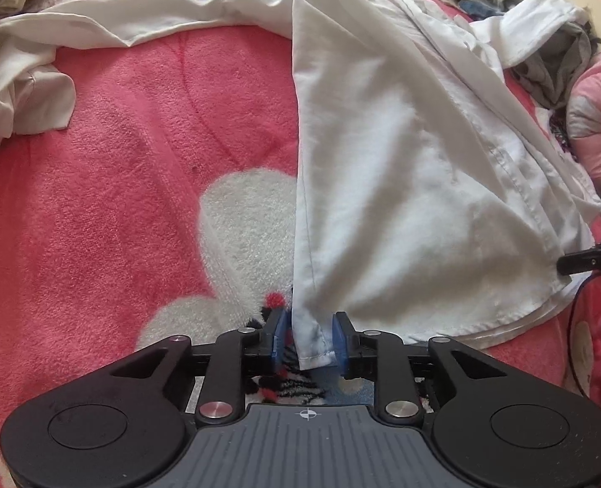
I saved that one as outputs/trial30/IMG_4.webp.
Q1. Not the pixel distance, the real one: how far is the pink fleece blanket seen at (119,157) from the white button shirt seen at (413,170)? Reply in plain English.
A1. The actual distance between the pink fleece blanket seen at (119,157) and the white button shirt seen at (413,170) is close to 18.9 centimetres.

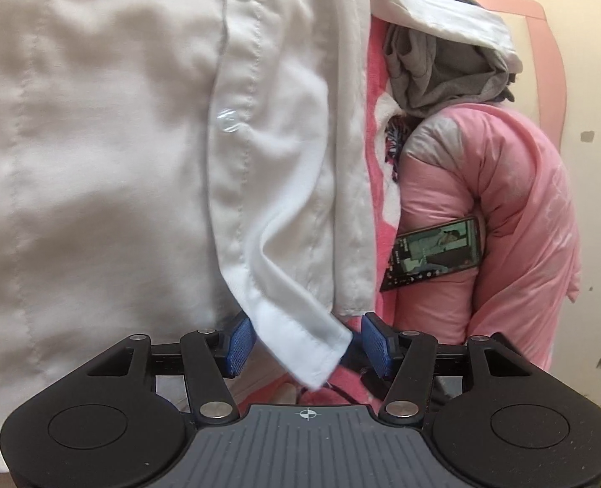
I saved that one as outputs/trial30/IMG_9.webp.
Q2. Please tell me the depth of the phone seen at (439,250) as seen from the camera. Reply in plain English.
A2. The z-distance from the camera to the phone seen at (439,250) is 40.4 centimetres.

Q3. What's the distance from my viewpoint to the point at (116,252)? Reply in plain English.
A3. The z-distance from the camera to the point at (116,252) is 10.1 centimetres.

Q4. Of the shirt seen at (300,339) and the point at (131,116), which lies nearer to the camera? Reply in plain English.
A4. Weighing the shirt seen at (300,339) against the point at (131,116) for camera distance, the nearer is the point at (131,116).

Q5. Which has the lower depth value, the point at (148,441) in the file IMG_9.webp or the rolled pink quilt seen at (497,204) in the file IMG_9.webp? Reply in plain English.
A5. Of the point at (148,441) in the file IMG_9.webp and the rolled pink quilt seen at (497,204) in the file IMG_9.webp, the lower depth value goes to the point at (148,441) in the file IMG_9.webp.

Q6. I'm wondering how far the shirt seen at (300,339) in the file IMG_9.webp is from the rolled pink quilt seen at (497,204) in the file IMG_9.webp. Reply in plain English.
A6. Straight-line distance, the rolled pink quilt seen at (497,204) in the file IMG_9.webp to the shirt seen at (300,339) in the file IMG_9.webp: 37.7 centimetres.

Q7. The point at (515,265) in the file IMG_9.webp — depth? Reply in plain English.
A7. The range from the camera to the point at (515,265) in the file IMG_9.webp is 38.0 centimetres.

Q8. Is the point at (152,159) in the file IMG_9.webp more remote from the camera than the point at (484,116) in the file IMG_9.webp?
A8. no

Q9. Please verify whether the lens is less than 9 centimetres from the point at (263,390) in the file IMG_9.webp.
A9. no

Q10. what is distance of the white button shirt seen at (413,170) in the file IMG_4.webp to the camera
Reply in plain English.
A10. Relative to the camera, the white button shirt seen at (413,170) in the file IMG_4.webp sits at a depth of 20.0 centimetres.

